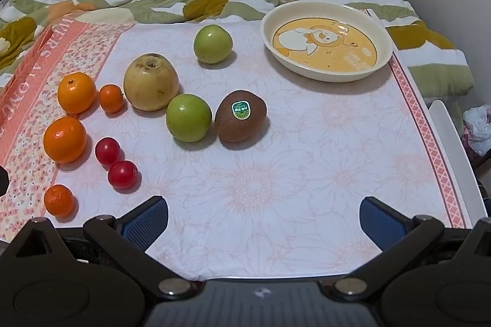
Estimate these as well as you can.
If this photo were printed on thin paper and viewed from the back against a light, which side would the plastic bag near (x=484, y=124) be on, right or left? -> left
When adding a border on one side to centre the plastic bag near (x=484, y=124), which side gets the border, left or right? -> right
